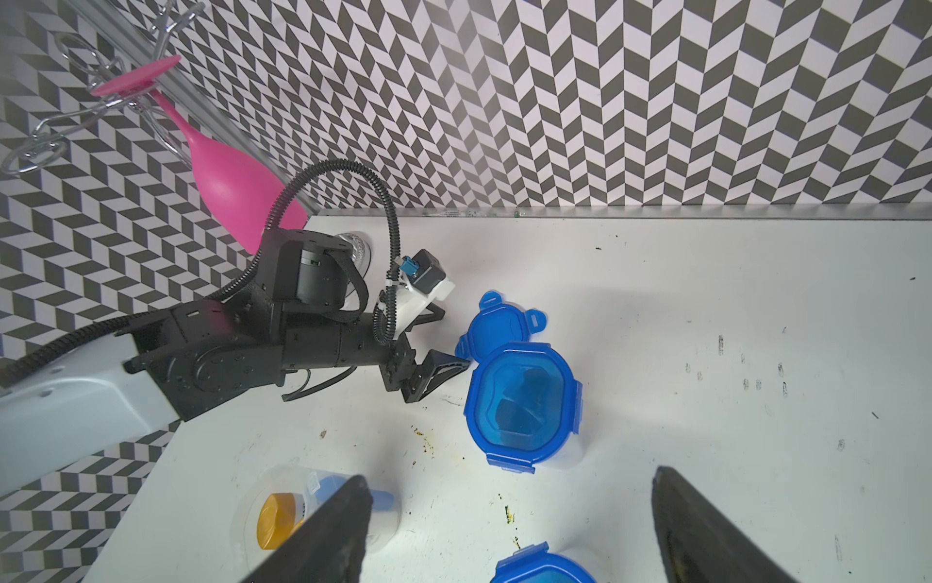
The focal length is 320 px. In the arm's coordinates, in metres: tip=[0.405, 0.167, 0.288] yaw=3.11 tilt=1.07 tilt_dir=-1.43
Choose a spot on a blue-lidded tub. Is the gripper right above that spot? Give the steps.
Blue-lidded tub: at (529, 557)
Spot straight below the gripper: (580, 522)
Offset right in the picture ≈ -0.019 m
Offset up in the picture ≈ -0.021 m
Picture right, in the arm's axes = (cos(yaw), sin(yaw)) = (cos(3.11), sin(3.11)) = (-1.000, 0.032)
Picture up, in the arm's axes = (-sin(yaw), cos(yaw)) = (-0.032, -1.000)
Move = offset right * picture right + offset up * picture up = -0.019 * (-1.000, 0.032) + (-0.021) * (-0.032, -1.000) = (0.020, 0.020) m
Target = tip + move = (0.405, 0.167) + (0.020, 0.020) = (0.425, 0.187) m
Length of the move = sqrt(0.020^2 + 0.020^2) = 0.028 m
Lined up (within 0.02 m)? 0.028 >= 0.02, so no
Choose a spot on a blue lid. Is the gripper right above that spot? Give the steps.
Blue lid: at (522, 409)
Spot straight below the gripper: (580, 522)
Offset right in the picture ≈ -0.020 m
Offset up in the picture ≈ 0.062 m
Picture right, in the arm's axes = (cos(yaw), sin(yaw)) = (cos(3.11), sin(3.11)) = (-1.000, 0.032)
Picture up, in the arm's axes = (-sin(yaw), cos(yaw)) = (-0.032, -1.000)
Move = offset right * picture right + offset up * picture up = -0.020 * (-1.000, 0.032) + 0.062 * (-0.032, -1.000) = (0.018, -0.063) m
Target = tip + move = (0.405, 0.167) + (0.018, -0.063) = (0.423, 0.104) m
Length of the move = sqrt(0.018^2 + (-0.063)^2) = 0.066 m
Lined up (within 0.02 m)? 0.066 >= 0.02, so no
